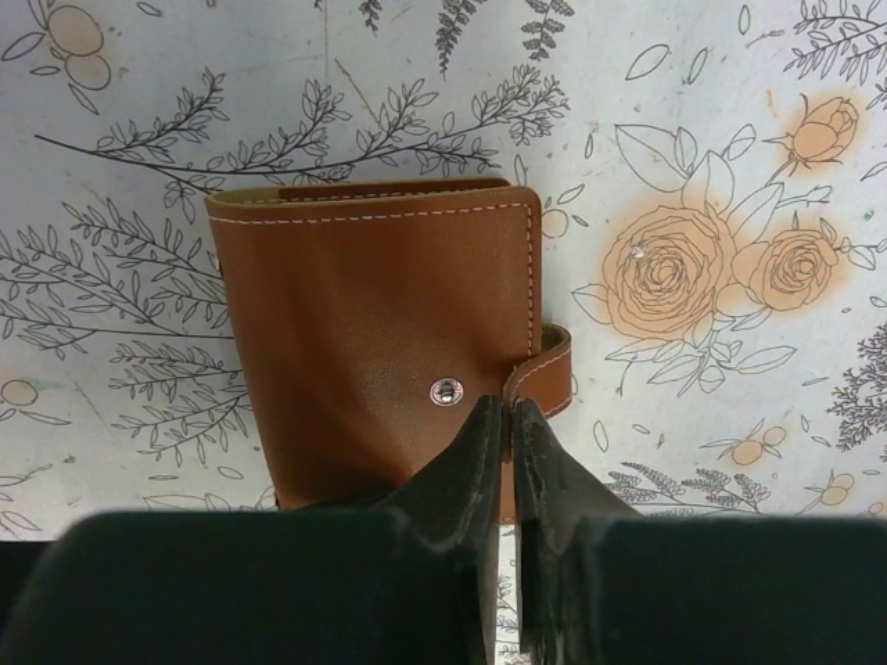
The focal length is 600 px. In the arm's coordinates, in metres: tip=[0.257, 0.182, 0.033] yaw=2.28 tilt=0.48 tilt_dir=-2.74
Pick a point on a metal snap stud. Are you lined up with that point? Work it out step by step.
Metal snap stud: pixel (446, 391)
Going straight down, the gripper lands at: (502, 393)
Error right in the image ≈ -0.015 m
Error up in the image ≈ 0.002 m
Image right, in the arm's axes = (cos(yaw), sin(yaw)) = (cos(2.28), sin(2.28)) = (-0.651, 0.759)
Image up, in the arm's axes = (-sin(yaw), cos(yaw)) = (-0.759, -0.651)
Move = error right · image right + error up · image up = -0.015 · (-0.651, 0.759) + 0.002 · (-0.759, -0.651) = (0.008, -0.013) m
Goal = tip + move = (0.257, 0.182) + (0.008, -0.013) = (0.265, 0.169) m
Distance to move = √(0.008² + (-0.013)²) = 0.015 m
Lined up (within 0.02 m)? 0.015 < 0.02, so yes
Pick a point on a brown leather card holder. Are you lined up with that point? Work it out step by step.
Brown leather card holder: pixel (385, 273)
Going straight down, the gripper lands at: (502, 393)
Error right in the image ≈ -0.028 m
Error up in the image ≈ 0.035 m
Image right, in the arm's axes = (cos(yaw), sin(yaw)) = (cos(2.28), sin(2.28)) = (-0.651, 0.759)
Image up, in the arm's axes = (-sin(yaw), cos(yaw)) = (-0.759, -0.651)
Move = error right · image right + error up · image up = -0.028 · (-0.651, 0.759) + 0.035 · (-0.759, -0.651) = (-0.008, -0.044) m
Goal = tip + move = (0.257, 0.182) + (-0.008, -0.044) = (0.249, 0.138) m
Distance to move = √((-0.008)² + (-0.044)²) = 0.045 m
Lined up (within 0.02 m)? 0.045 ≥ 0.02, so no
